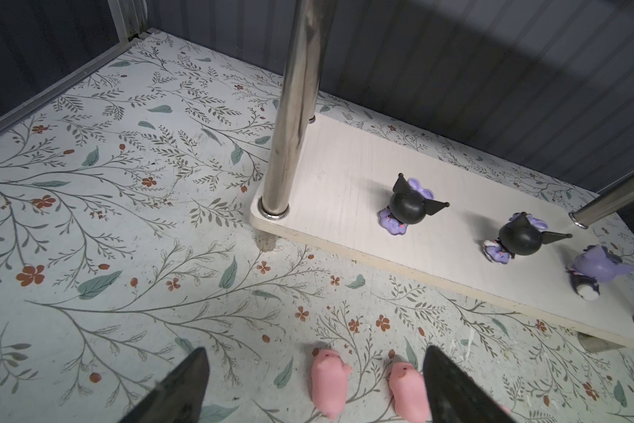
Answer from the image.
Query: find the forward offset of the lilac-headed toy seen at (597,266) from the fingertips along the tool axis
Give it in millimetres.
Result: 166
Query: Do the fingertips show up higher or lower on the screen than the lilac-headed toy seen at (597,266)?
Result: lower
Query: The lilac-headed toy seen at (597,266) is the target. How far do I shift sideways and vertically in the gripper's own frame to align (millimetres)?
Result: 327 to the right, then 84 down
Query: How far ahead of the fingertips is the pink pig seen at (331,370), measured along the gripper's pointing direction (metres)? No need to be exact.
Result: 0.07
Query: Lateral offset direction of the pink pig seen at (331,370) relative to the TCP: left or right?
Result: right
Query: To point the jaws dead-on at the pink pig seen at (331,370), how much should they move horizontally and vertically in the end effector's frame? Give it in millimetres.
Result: 15 to the right, then 113 down
